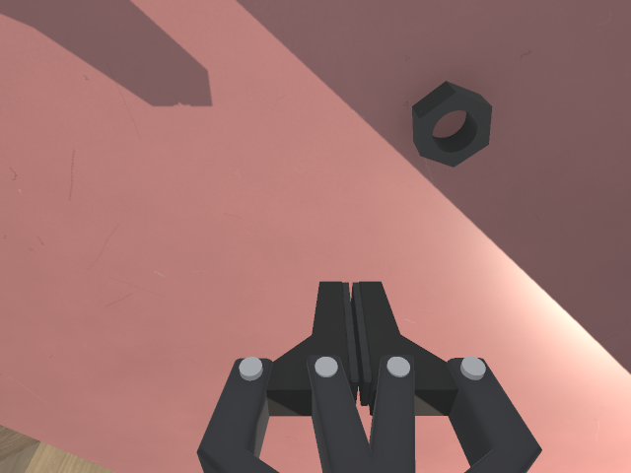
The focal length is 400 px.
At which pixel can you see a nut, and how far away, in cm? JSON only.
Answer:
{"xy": [460, 139], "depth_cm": 11.8}

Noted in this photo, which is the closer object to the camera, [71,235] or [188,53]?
[188,53]

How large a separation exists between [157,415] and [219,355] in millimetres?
68

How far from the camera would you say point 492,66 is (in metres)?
0.110

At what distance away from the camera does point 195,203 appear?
5.38 inches

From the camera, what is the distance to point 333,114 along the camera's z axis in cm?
11.8

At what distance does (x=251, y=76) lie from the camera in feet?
0.366

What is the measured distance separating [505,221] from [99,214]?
0.142m

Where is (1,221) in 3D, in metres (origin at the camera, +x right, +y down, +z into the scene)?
(-0.110, -0.005, 0.141)

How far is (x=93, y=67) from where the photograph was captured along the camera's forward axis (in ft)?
0.360

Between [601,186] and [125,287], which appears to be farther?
[125,287]

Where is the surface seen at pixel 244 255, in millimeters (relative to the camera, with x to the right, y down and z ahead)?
(-27, 7, 151)

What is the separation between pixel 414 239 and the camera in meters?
0.147

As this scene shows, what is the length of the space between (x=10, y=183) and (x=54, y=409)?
14.5 centimetres

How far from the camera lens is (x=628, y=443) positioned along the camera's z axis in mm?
246

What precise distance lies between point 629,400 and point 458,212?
171 millimetres

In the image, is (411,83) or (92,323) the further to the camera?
(92,323)

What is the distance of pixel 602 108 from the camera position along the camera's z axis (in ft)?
0.387
